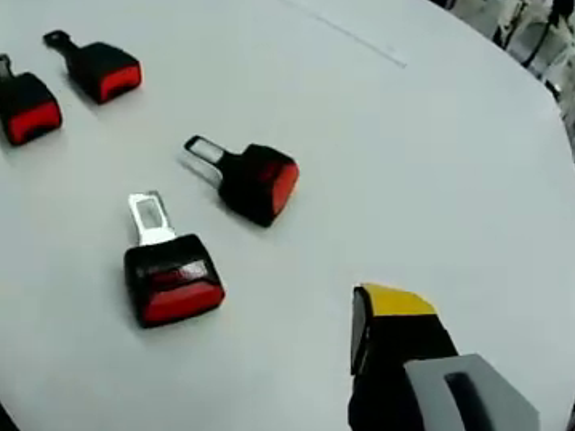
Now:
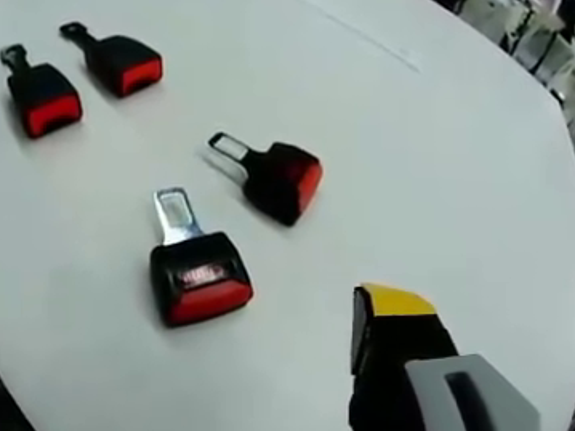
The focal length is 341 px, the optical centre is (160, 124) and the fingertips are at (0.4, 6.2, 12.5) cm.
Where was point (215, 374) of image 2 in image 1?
[192, 374]
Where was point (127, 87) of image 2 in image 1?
[106, 93]
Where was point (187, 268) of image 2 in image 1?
[160, 270]
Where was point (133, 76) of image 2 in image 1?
[112, 82]
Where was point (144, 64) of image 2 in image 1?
[123, 71]
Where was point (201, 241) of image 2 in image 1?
[173, 243]
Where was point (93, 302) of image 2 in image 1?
[71, 303]
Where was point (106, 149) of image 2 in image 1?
[86, 155]
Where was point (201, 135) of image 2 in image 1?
[177, 138]
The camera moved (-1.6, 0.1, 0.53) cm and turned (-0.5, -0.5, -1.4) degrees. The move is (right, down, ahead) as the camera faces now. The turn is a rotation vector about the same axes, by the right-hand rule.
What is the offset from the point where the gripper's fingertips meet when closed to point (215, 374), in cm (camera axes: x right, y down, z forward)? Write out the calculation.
Same point in image 1: (192, 374)
Lens distortion: too large to triangulate
Estimated depth ≈ 15.0 cm
Right of the camera ≈ 3.1 cm
Down from the camera ≈ 13.8 cm
Offset = (right, down, depth) - fingertips = (3.1, 13.8, 15.0) - (0.4, 6.2, 12.5) = (2.7, 7.6, 2.5) cm
Between the fingers? no
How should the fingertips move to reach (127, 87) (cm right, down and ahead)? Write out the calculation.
Same point in image 1: (106, 93)
Lens distortion: small
With the camera's turn undone = (106, 93) rotated by (0.5, 0.5, 1.4) degrees = (110, 89)
Shift in x = 110 - 127 = -17 px
Pixels from centre = 110 - 160 = -50 px
Depth = (focal length * move right - pixels from centre * move ahead) / shift = (341 * (-1.6) - (-50) * 0.53) / (-17) = (-545.6 - (-26.5)) / (-17) = -519.1 / (-17) = 30.5 cm
Right of the camera = (x - centre x) * depth / focal length = (127 - 160) * 30.5 / 341 = -3.0 cm
Down from the camera = (y - centre y) * depth / focal length = (87 - 124) * 30.5 / 341 = -3.3 cm
Offset = (right, down, depth) - fingertips = (-3.0, -3.3, 30.5) - (0.4, 6.2, 12.5) = (-3.4, -9.5, 18.0) cm
Between the fingers? no
